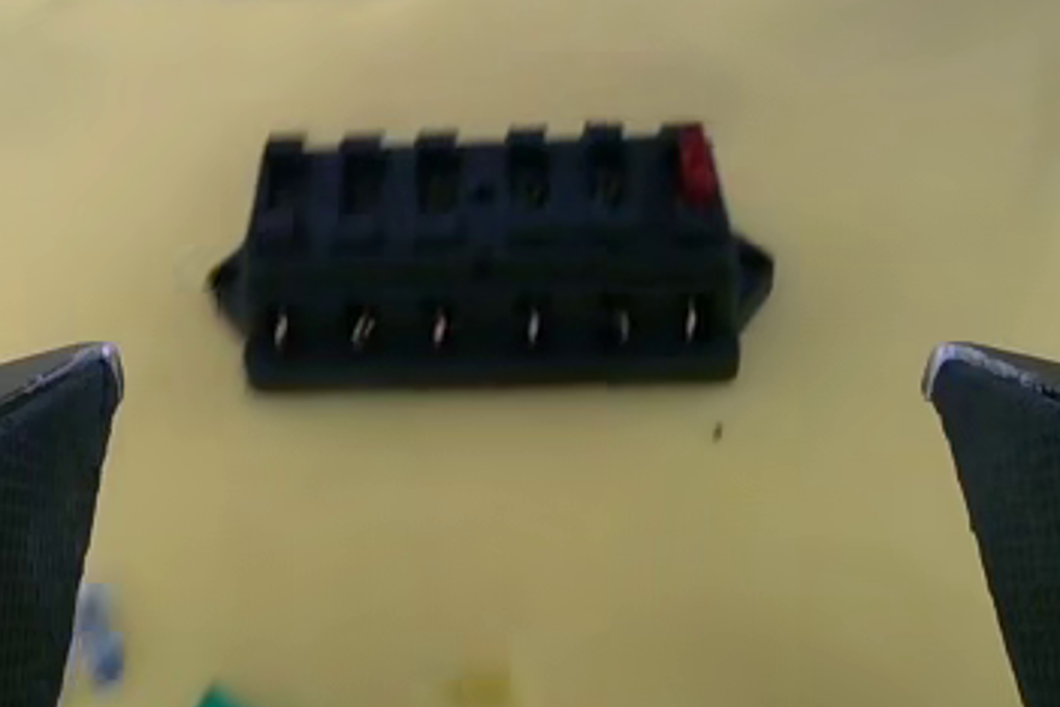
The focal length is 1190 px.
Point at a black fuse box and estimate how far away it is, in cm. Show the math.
Pixel: (436, 261)
Edges: (489, 142), (494, 384)
Size in pixels = √((494 - 489)² + (384 - 142)²) = 242 px
Actual size ≈ 4.8 cm
Depth = focal length × actual size / size in pixels = 1190 × 4.8 / 242 = 23.6 cm
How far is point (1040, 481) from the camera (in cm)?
8.5
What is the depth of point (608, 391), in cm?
22.4
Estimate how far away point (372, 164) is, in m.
0.239
